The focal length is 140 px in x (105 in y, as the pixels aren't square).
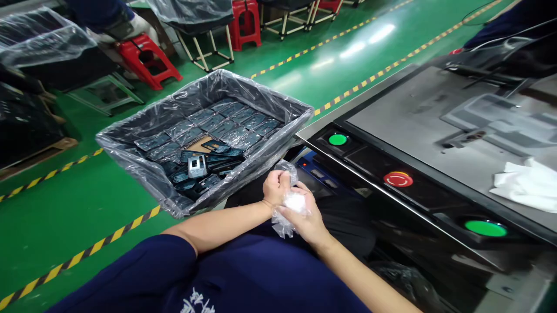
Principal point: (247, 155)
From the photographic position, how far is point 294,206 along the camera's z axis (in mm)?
268

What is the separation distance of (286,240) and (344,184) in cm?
64.3

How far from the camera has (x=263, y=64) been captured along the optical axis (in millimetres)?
1770

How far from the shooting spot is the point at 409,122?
0.977ft

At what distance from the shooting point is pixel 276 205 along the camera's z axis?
0.29 meters

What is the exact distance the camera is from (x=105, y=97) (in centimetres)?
151.3

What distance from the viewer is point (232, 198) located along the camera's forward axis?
465mm

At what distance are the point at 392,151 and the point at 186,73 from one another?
211.9 cm

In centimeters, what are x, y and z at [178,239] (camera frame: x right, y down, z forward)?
(-11.4, 18.5, 22.7)

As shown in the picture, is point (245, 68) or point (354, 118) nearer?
point (354, 118)

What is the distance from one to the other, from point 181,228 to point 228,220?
83mm

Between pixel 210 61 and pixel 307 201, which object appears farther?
pixel 210 61

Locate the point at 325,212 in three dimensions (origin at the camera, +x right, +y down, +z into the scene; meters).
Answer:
(0.221, 0.214, 0.386)

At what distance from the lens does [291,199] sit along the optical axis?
282mm

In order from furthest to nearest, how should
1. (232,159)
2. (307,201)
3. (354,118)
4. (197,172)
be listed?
(232,159) → (197,172) → (354,118) → (307,201)

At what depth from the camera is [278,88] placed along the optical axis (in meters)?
2.23

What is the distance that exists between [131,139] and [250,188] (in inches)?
22.08

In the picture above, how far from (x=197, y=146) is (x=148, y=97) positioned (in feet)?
5.05

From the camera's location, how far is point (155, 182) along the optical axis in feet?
1.37

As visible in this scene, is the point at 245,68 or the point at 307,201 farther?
the point at 245,68

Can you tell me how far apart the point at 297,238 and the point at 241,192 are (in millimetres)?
238

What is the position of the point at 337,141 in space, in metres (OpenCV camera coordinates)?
(0.219, -0.046, 0.332)

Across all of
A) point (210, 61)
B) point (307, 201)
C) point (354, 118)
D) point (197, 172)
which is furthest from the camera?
point (210, 61)
